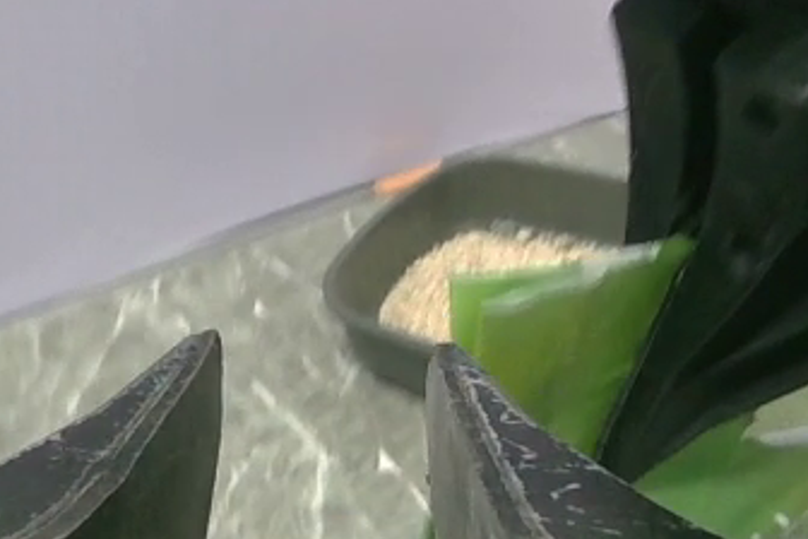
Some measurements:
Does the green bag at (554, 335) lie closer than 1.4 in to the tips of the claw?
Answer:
No.
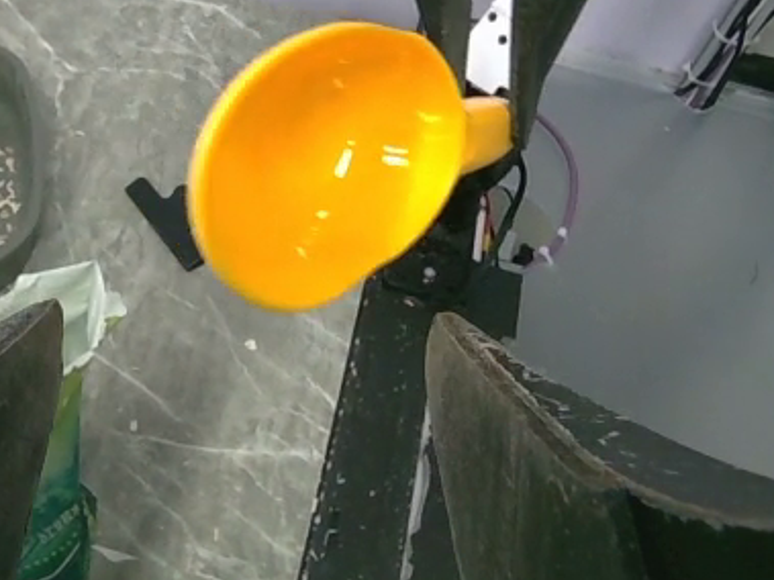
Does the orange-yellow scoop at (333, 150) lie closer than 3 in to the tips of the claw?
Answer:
Yes.
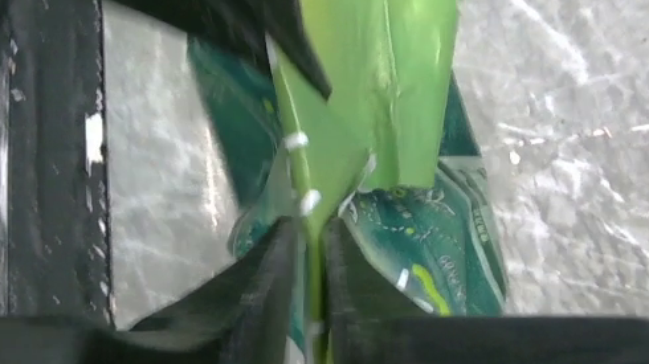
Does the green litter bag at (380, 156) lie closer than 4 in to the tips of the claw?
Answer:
Yes.
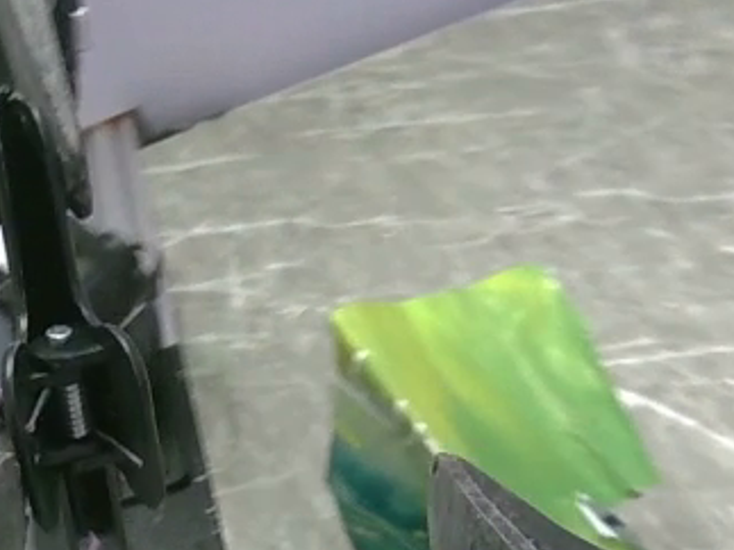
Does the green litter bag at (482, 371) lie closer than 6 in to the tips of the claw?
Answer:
No.
